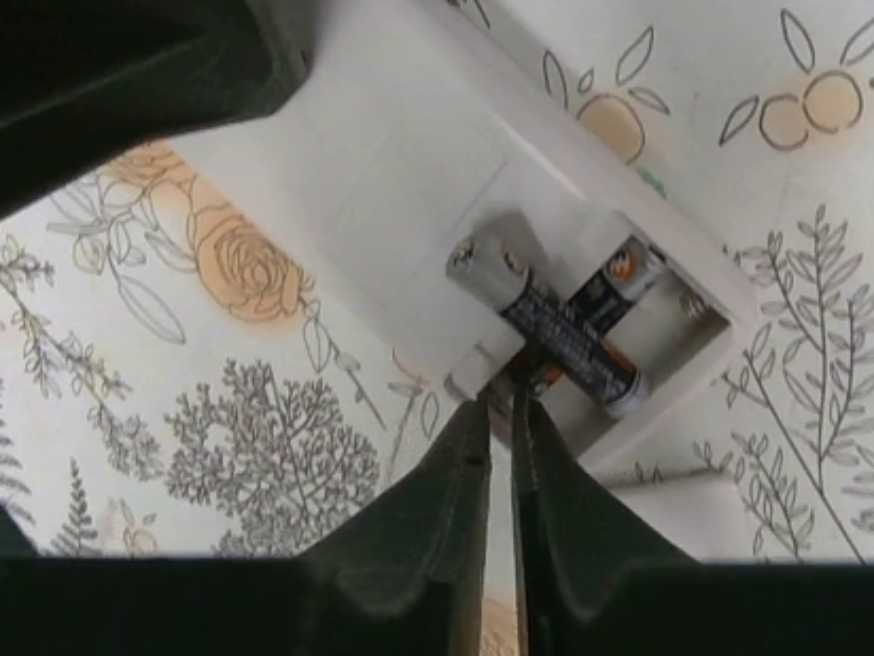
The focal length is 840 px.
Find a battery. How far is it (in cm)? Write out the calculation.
Location: (486, 268)
Opposite edges: (458, 244), (640, 400)
Size in the image = sqrt((640 - 458)^2 + (400 - 244)^2) = 240 px
Physical size ≈ 4.2 cm
Depth = focal length * physical size / size in the image = 840 * 4.2 / 240 = 14.7 cm
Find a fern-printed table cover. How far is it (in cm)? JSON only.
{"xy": [872, 26], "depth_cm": 12.9}
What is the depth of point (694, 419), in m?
0.160
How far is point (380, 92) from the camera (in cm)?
13.7
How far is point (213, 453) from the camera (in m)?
0.199
